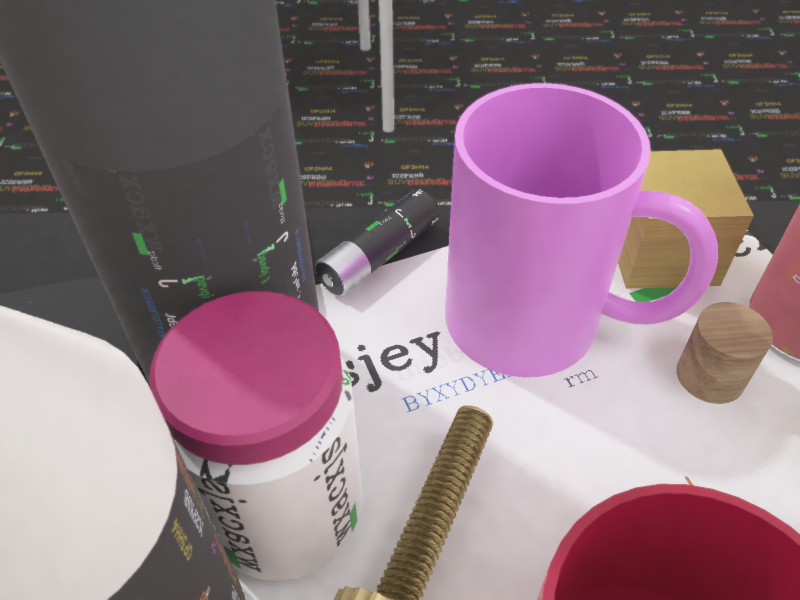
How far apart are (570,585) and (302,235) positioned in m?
0.152

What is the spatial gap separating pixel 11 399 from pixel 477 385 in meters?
0.228

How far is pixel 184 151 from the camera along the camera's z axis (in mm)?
201

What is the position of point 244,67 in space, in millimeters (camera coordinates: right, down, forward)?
(-41, -61, 198)

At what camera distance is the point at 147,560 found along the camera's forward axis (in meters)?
0.167

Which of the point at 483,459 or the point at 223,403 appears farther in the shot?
the point at 483,459

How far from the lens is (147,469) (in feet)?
0.519

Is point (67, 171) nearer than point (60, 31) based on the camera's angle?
No

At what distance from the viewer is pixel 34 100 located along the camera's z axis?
0.193m

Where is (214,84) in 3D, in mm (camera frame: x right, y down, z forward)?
(-47, -55, 193)

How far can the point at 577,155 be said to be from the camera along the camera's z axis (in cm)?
32.4

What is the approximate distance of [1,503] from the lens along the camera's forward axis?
13.5 cm

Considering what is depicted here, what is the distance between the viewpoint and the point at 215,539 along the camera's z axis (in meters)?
0.219

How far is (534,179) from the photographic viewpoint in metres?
0.341

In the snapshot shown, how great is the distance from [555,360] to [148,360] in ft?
0.558

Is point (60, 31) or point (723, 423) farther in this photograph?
point (723, 423)

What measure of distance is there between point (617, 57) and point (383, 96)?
28.50 inches

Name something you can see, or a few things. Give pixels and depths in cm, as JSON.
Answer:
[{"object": "mug", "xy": [552, 247], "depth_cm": 27.6}, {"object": "bolt", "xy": [432, 511], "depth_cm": 27.2}]
